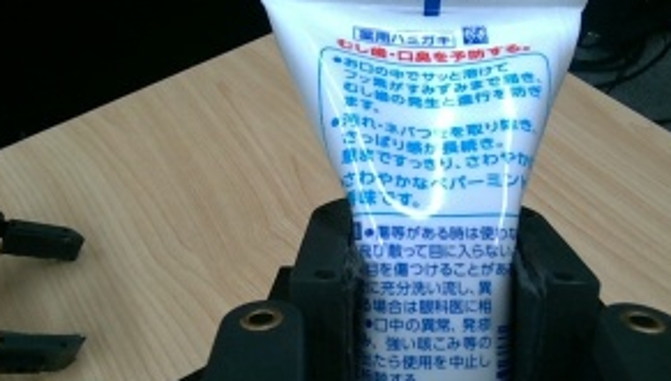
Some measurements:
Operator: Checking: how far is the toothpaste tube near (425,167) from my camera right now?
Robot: 9.0 centimetres
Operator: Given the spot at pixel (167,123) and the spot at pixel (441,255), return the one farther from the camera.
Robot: the spot at pixel (167,123)
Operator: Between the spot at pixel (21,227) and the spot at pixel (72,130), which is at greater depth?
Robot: the spot at pixel (72,130)
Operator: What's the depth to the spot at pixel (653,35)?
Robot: 150.6 centimetres
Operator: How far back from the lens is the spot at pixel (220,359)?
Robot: 6.4 centimetres
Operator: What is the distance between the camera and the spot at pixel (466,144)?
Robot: 9.0 centimetres
